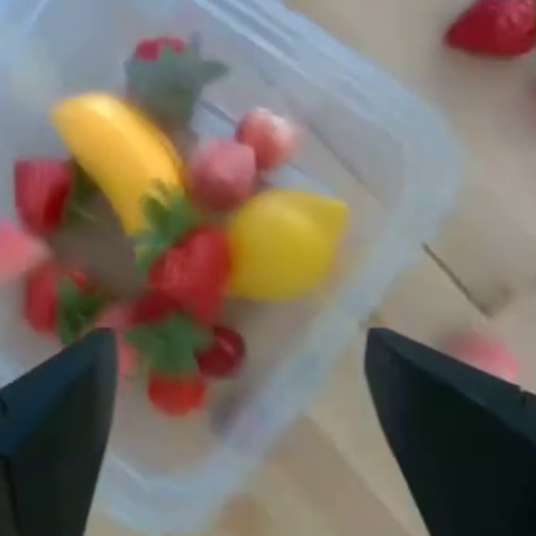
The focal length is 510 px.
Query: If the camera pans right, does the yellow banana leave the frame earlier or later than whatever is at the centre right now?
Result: Earlier
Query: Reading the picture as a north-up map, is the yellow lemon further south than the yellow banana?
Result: Yes
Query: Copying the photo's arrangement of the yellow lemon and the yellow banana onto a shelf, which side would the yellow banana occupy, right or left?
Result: Left
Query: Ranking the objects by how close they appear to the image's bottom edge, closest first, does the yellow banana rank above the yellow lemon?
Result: No
